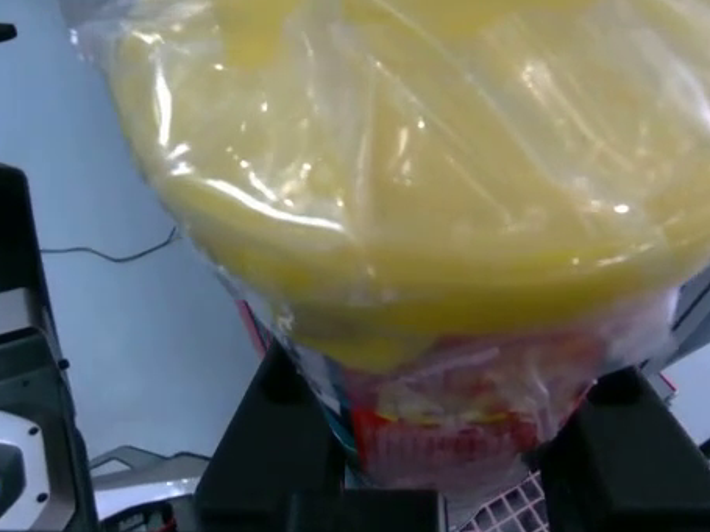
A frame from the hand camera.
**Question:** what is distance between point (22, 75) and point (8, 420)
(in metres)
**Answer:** Point (22, 75) and point (8, 420) are 1.94 m apart.

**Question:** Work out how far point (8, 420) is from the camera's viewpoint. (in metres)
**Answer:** Looking through the camera, point (8, 420) is about 0.46 m away.

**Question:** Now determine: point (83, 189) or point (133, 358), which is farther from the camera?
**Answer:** Seen from the camera, of point (83, 189) and point (133, 358) the further one is point (83, 189).

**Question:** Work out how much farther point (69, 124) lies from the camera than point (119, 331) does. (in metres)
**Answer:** The depth of point (69, 124) exceeds that of point (119, 331) by 0.47 m.

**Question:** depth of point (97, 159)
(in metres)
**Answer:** Along the camera's viewing axis, point (97, 159) is 1.67 m out.

